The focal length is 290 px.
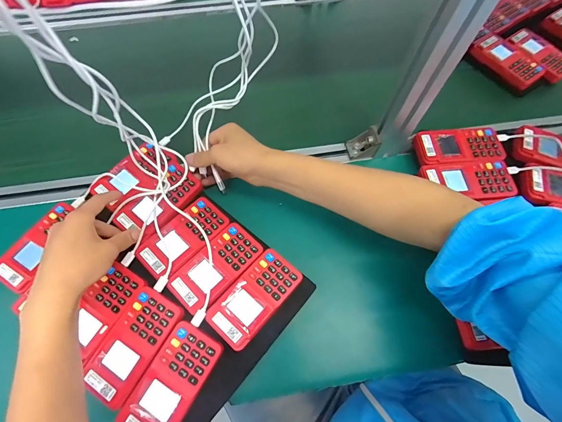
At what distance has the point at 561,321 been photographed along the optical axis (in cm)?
20.9

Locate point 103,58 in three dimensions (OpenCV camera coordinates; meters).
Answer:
(-0.391, -0.332, 0.624)

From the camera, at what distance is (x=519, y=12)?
0.615 metres

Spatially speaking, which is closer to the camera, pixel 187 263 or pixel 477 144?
pixel 187 263

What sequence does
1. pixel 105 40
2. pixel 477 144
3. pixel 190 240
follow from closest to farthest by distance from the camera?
pixel 190 240 → pixel 477 144 → pixel 105 40

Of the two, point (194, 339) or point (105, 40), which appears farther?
point (105, 40)

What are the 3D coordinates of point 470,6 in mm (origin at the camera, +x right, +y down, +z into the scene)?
(173, -187, 285)

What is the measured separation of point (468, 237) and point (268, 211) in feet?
0.856

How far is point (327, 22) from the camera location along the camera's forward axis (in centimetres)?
71.1

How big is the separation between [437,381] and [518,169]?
0.341 m

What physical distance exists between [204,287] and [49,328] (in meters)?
0.155

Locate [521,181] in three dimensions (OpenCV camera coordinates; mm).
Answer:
(342, -42, 440)

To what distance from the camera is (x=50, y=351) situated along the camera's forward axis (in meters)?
0.234

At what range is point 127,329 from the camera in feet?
1.046

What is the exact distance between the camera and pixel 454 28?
0.305 metres

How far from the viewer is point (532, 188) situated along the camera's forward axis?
0.428 meters

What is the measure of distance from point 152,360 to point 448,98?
760 millimetres

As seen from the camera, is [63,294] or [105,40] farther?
[105,40]

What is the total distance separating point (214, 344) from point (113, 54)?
2.151ft

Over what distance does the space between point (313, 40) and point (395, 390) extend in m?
0.750

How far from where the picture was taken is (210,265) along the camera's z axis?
365 mm

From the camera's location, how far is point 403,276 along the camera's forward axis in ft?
1.317

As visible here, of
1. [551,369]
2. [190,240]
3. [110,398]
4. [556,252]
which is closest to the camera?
[551,369]
